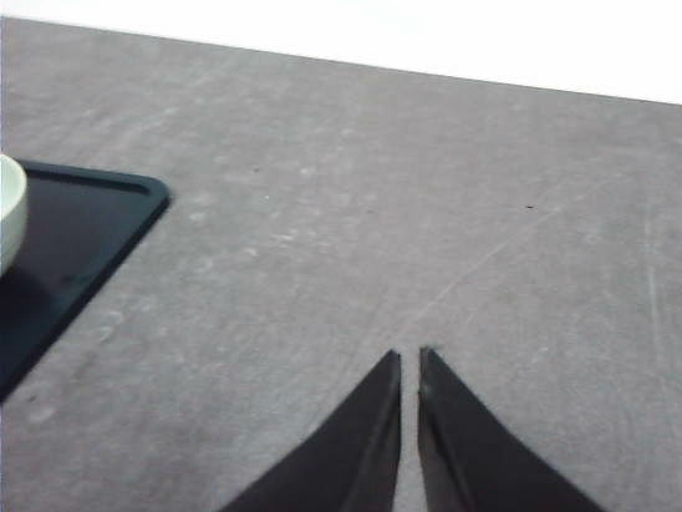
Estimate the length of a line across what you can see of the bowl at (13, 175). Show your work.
True size ≈ 5.7 cm
Edge pixels: (13, 160), (13, 260)
Size in pixels = 260 - 160 = 100 px
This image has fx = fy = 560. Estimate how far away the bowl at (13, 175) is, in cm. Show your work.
Depth = focal length * true size / size in pixels = 560 * 5.7 / 100 = 31.9 cm
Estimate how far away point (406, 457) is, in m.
0.261
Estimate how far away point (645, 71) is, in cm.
66.0
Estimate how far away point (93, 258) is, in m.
0.347
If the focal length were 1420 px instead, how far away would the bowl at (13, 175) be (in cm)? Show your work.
Depth = focal length * true size / size in pixels = 1420 * 5.7 / 100 = 80.9 cm
